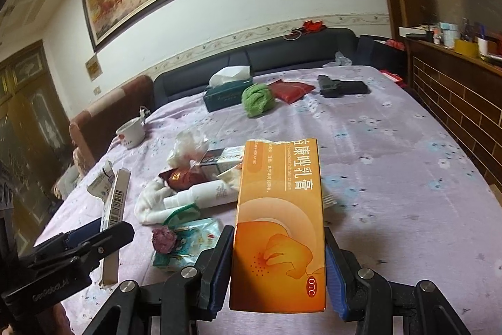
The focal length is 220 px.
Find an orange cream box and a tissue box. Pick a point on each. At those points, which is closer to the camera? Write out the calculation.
Orange cream box: pixel (278, 274), depth ≈ 9.4 cm
Tissue box: pixel (223, 95), depth ≈ 54.1 cm
Comparison: 9.4 < 54.1
Closer to the camera: orange cream box
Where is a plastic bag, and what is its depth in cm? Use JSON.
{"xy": [190, 144], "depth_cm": 28.2}
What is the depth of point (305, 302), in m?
0.09
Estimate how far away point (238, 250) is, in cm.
10.1
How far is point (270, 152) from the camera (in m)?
0.13
